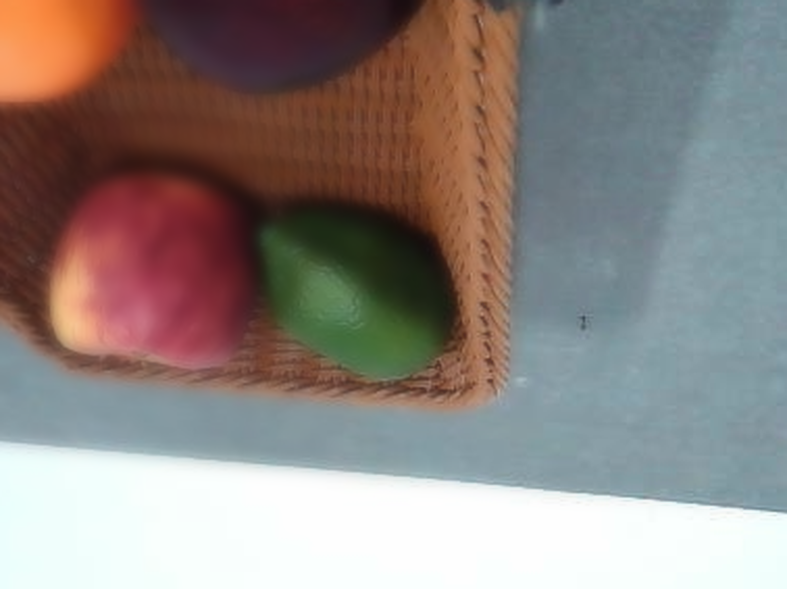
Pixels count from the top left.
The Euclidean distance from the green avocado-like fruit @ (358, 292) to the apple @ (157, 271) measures 6.9 centimeters.
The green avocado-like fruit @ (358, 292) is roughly 5.7 centimeters across.
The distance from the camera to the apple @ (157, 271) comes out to 32.4 centimeters.
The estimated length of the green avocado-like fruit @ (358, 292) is 8.1 centimeters.
